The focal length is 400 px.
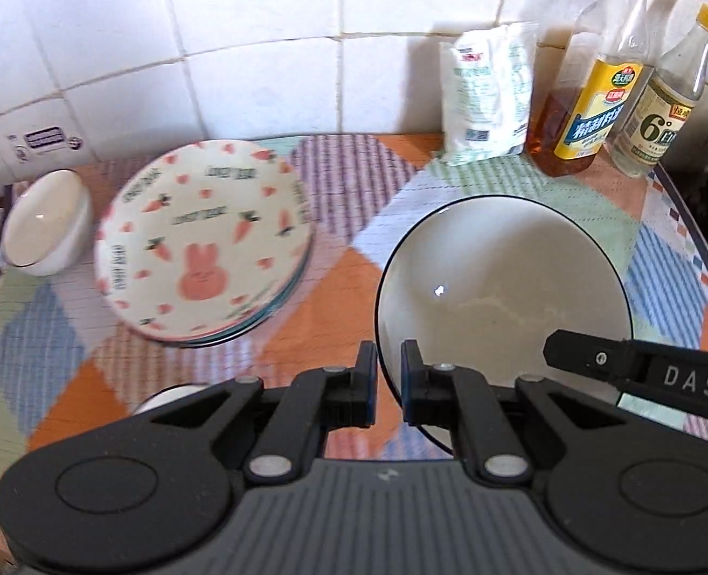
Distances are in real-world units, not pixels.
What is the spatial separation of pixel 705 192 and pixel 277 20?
1.985 ft

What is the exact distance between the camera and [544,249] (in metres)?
0.174

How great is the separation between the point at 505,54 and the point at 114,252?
0.404m

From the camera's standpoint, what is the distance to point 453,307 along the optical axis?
182 mm

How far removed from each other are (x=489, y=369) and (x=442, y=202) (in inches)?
9.62

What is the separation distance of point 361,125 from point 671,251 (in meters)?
0.394

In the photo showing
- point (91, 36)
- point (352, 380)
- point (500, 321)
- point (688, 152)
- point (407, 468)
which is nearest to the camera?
point (407, 468)

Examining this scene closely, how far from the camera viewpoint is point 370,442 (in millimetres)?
286

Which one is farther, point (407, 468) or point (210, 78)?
point (210, 78)

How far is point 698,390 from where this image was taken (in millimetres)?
84

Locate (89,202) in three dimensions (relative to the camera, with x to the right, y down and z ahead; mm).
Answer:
(-268, -79, 335)

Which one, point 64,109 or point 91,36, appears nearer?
point 91,36

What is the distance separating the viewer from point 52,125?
13.24 inches

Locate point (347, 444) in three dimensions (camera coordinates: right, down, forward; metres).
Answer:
(-0.006, 0.118, 0.285)

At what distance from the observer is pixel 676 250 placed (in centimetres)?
36.3

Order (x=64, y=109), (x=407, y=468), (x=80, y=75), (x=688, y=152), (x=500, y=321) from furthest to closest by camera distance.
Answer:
(x=688, y=152)
(x=64, y=109)
(x=80, y=75)
(x=500, y=321)
(x=407, y=468)

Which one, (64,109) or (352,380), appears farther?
(64,109)

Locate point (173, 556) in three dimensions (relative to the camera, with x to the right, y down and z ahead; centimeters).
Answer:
(-2.5, 3.7, 4.1)

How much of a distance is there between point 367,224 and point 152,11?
0.288 metres

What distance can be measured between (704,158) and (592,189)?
0.353m

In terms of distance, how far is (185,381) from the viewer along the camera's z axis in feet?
0.998

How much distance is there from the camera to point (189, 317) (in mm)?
298

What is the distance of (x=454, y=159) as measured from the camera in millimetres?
397
